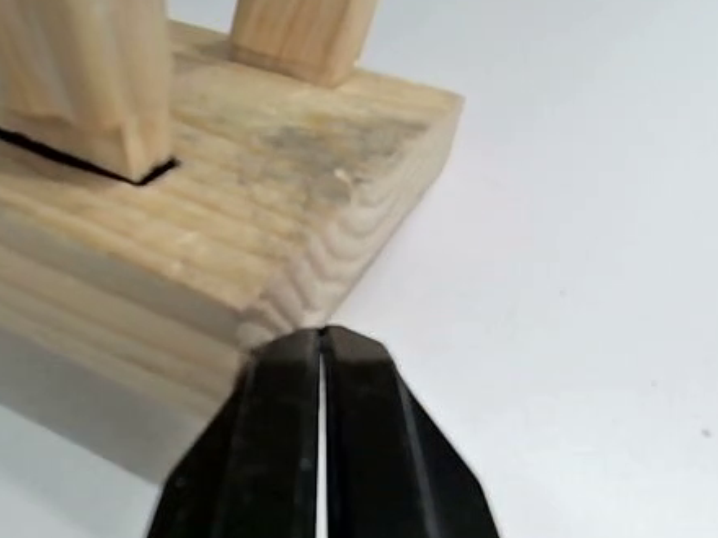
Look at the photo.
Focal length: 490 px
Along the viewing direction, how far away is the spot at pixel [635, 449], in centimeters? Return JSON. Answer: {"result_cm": 12}
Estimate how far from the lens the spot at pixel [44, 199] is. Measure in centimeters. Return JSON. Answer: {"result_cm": 10}
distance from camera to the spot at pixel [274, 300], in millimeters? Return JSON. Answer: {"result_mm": 91}
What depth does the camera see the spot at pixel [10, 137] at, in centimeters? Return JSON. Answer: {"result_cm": 11}
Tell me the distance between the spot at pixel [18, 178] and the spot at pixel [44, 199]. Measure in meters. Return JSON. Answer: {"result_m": 0.01}
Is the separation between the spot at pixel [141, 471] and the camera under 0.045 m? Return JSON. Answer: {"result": false}
